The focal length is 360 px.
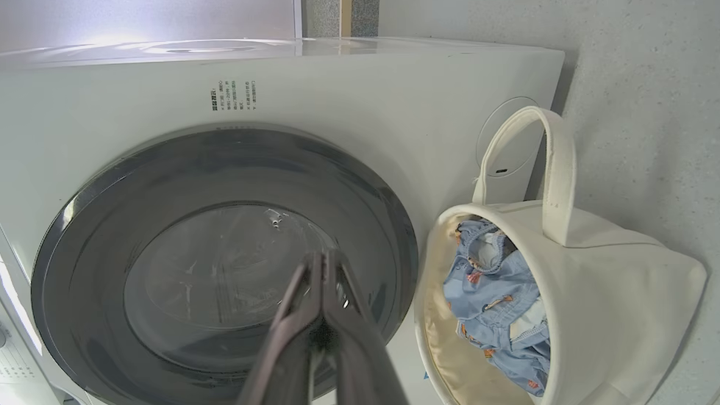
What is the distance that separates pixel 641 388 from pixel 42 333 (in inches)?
26.64

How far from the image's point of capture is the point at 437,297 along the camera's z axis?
22.62 inches

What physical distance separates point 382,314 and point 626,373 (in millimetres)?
285

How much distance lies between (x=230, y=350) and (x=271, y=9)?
86.9cm

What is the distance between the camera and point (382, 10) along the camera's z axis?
0.862 metres

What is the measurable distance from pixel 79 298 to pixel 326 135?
1.124 feet

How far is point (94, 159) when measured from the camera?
35.0 centimetres

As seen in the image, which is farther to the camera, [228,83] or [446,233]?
[446,233]

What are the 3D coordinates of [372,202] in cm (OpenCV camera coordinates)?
(1.4, 0.0, 43.7)

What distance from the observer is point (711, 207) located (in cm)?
38.1

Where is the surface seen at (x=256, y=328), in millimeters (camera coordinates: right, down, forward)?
(-166, 201, 559)

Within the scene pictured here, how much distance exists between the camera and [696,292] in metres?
0.377

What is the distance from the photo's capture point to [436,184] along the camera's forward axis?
0.506 metres

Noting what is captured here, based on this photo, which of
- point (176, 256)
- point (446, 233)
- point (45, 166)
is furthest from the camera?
point (446, 233)

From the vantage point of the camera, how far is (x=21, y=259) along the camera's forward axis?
36.6 centimetres

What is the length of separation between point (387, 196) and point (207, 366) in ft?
1.249

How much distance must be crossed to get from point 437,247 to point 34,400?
0.627 metres

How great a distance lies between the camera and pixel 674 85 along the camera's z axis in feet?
1.320

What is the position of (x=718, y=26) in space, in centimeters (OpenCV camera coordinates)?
(34.1, -16.7, 35.8)

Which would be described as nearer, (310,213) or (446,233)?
(310,213)

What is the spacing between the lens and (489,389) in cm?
51.7

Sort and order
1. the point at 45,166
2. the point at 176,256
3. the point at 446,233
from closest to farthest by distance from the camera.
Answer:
1. the point at 45,166
2. the point at 176,256
3. the point at 446,233
